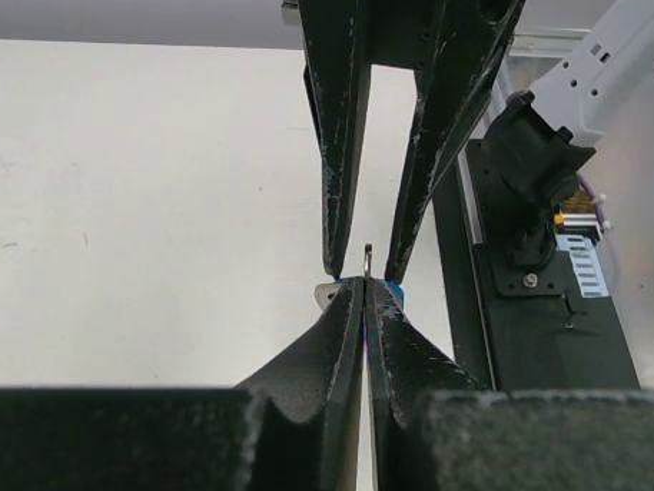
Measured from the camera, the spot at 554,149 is 0.452 m away.
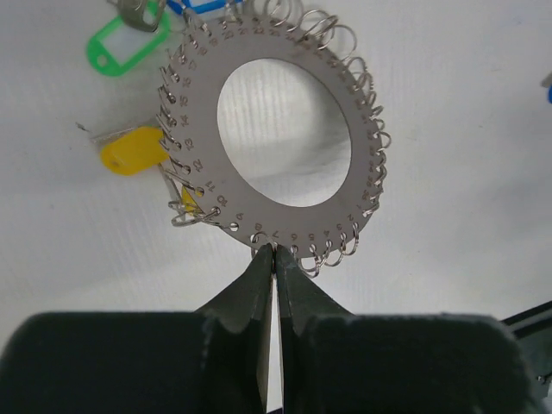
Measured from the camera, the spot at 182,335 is 0.033 m away.
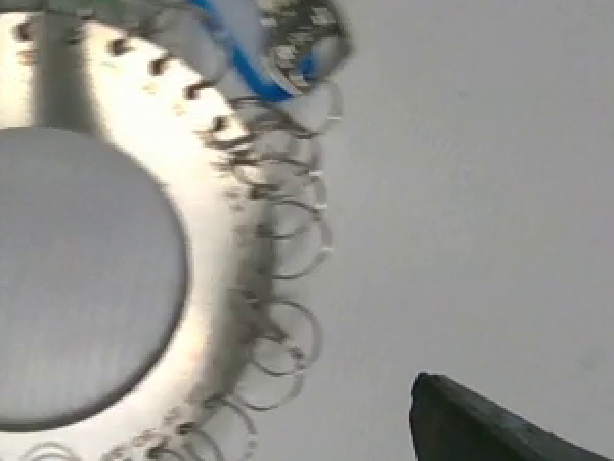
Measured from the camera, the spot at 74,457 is 0.225 m away.
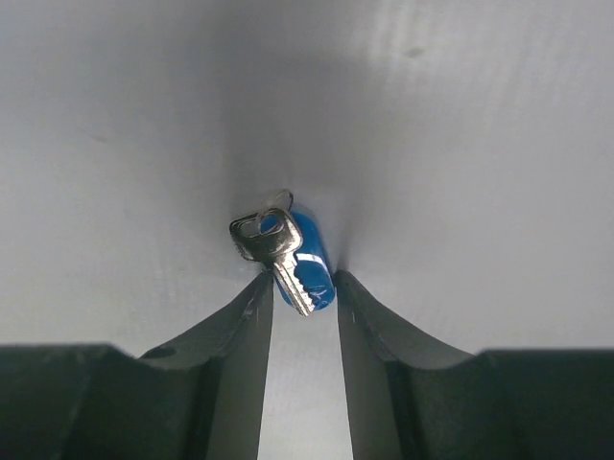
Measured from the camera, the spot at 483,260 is 0.147 m away.
